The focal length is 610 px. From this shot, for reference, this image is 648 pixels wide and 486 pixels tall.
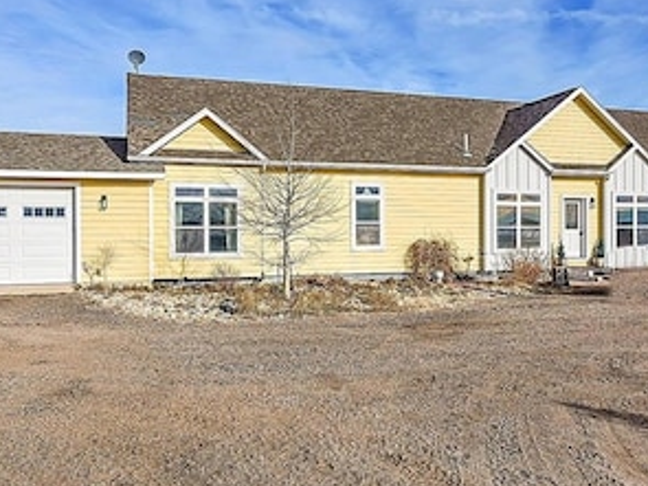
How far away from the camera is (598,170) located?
67.9 feet

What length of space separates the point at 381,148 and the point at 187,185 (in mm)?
6077

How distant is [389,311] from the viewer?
1284 cm

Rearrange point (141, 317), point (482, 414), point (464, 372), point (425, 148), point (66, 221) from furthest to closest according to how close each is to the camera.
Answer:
point (425, 148) > point (66, 221) > point (141, 317) > point (464, 372) > point (482, 414)

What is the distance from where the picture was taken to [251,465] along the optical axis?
4.38m

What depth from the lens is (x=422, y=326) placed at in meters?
10.8

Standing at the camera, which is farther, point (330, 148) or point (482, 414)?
point (330, 148)

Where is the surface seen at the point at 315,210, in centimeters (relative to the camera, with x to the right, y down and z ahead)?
(-29, -92, 1748)

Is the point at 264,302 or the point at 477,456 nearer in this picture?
the point at 477,456

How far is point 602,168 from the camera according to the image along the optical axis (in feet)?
68.5

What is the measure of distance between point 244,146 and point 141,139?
2835mm

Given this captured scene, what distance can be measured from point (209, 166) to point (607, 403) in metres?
12.7

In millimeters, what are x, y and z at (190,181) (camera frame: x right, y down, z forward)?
(-3698, -1671, 16648)

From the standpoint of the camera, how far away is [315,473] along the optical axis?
4.25 meters

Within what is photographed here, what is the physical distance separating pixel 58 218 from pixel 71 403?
36.4 ft

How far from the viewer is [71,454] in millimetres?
4537

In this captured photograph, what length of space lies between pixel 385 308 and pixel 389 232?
19.3ft

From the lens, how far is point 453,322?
11.3m

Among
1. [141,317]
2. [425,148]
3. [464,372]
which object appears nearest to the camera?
[464,372]

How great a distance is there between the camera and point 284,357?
816 cm

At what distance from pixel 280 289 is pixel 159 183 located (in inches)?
177

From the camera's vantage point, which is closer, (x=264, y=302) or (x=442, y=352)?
(x=442, y=352)

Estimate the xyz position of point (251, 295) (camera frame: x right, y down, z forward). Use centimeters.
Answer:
(-164, 118, 1352)
